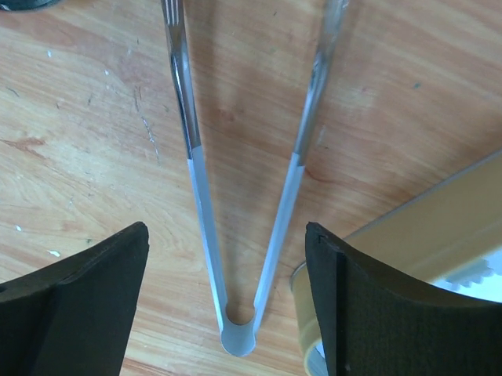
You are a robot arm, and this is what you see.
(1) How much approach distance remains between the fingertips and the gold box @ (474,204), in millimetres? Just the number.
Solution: 14
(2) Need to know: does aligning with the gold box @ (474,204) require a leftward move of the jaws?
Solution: no
